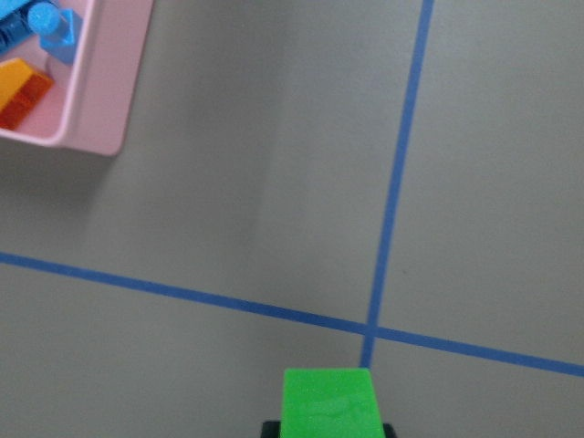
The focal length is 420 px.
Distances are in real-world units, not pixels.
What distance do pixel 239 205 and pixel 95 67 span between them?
15.8 cm

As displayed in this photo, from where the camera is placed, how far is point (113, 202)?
393 millimetres

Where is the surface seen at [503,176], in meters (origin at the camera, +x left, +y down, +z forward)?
(-0.186, -0.036, 0.374)

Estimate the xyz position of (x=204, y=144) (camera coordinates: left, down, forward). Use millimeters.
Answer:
(82, -67, 390)

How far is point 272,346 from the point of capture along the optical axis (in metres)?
0.381

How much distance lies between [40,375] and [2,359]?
4.0cm

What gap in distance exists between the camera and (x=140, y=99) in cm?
39.4

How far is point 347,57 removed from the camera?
38.5 cm

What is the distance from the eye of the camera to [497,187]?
374 millimetres

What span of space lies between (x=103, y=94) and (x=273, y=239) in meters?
0.184

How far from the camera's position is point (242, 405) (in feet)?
1.248

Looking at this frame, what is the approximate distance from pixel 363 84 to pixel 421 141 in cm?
7.4

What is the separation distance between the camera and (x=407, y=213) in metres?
0.377

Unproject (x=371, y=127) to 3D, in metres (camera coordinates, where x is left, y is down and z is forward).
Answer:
(-0.071, -0.082, 0.382)

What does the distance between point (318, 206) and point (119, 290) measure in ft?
0.653

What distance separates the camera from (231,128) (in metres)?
0.389

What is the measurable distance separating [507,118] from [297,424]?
0.341 m

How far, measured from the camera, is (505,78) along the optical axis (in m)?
0.377
